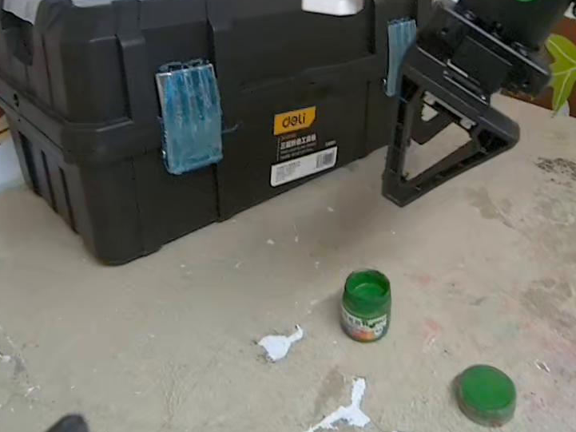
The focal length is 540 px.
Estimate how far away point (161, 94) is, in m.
0.38
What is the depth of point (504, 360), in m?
0.35
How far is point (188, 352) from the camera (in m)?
0.34
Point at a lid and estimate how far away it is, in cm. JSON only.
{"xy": [485, 394], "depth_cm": 31.2}
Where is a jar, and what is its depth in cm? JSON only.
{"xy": [367, 307], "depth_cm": 34.7}
